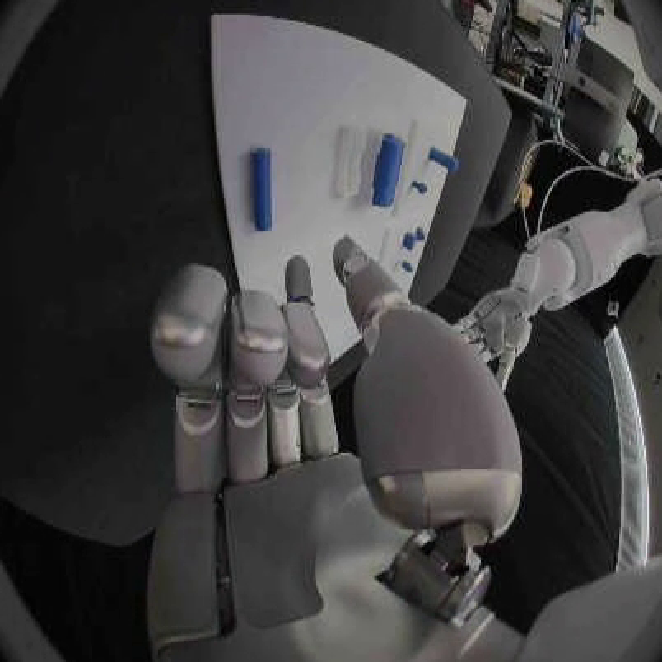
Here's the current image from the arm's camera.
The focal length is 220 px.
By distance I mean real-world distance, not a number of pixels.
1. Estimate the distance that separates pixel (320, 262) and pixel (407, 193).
154 millimeters
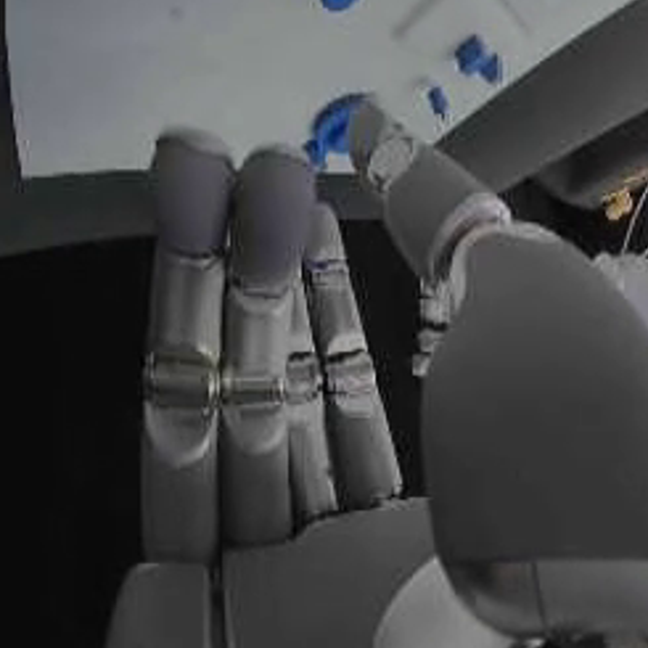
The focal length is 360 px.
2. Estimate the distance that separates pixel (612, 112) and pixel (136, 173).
670 millimeters
